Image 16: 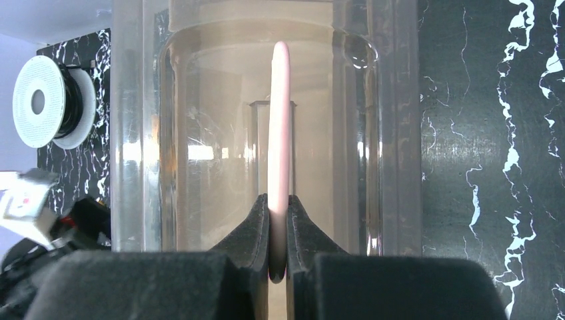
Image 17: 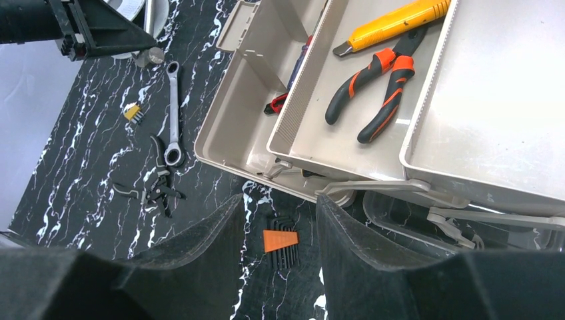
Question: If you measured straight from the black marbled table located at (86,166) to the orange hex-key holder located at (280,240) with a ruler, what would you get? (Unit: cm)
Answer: 47.5 cm

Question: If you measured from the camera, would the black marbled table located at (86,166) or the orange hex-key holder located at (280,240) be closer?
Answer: The orange hex-key holder

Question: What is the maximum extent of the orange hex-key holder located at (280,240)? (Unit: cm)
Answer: 7.1 cm

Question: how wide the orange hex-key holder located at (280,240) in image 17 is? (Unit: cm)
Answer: 5.0 cm

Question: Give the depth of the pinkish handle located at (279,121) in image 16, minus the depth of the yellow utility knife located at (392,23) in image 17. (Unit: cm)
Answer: -18.3 cm

